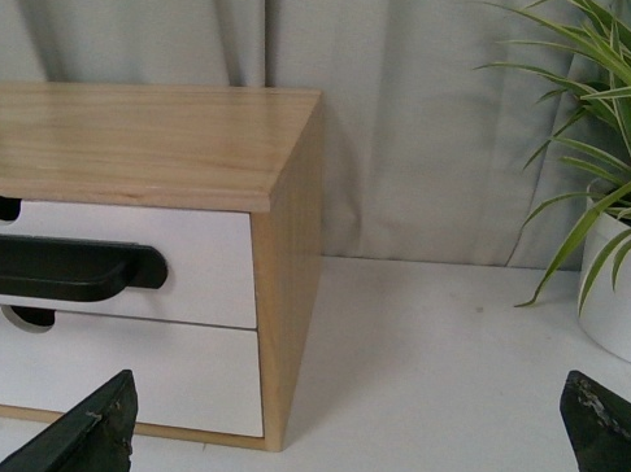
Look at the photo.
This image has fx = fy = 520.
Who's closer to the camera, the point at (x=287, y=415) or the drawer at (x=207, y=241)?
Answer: The drawer at (x=207, y=241), it seems.
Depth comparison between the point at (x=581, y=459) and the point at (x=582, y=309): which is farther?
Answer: That would be the point at (x=582, y=309).
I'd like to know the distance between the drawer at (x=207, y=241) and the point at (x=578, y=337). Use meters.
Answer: Best guess: 0.393m.
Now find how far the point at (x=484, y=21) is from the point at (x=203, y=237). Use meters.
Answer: Somewhere around 0.355m.
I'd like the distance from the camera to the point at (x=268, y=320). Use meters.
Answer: I'd estimate 0.314m.
